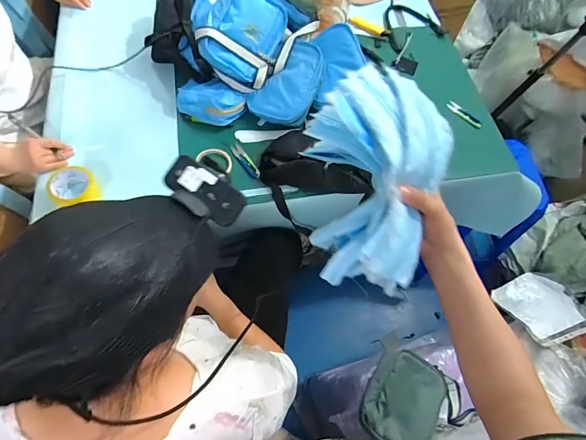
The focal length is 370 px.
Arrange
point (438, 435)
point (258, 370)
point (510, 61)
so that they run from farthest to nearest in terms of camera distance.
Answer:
point (510, 61) > point (438, 435) > point (258, 370)

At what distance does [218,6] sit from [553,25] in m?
1.44

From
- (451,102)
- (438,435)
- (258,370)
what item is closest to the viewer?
(258,370)

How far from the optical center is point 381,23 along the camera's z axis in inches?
44.19

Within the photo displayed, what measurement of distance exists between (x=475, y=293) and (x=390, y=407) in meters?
0.55

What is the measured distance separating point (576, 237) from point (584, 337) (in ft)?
1.25

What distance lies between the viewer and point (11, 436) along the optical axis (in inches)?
16.93

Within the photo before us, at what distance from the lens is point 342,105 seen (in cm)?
44.7

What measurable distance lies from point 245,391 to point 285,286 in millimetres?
491

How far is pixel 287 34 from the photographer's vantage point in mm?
963

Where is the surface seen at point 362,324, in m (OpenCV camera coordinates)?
(0.272, 0.410, 1.458)

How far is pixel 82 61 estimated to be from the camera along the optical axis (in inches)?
41.19

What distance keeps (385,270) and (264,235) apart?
0.57 metres

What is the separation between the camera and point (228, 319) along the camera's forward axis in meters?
0.75

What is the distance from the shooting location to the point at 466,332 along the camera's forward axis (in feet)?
1.55

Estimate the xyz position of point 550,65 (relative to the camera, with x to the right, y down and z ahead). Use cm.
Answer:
(91.6, -54.8, 131.0)

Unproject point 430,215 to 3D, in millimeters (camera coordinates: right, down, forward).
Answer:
(176, -6, 472)

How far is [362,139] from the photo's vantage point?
1.450 ft

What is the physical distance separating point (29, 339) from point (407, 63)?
3.590 ft

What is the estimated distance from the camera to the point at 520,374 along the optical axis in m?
0.43

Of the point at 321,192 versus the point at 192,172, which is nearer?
the point at 192,172

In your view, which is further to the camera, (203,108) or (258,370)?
(203,108)
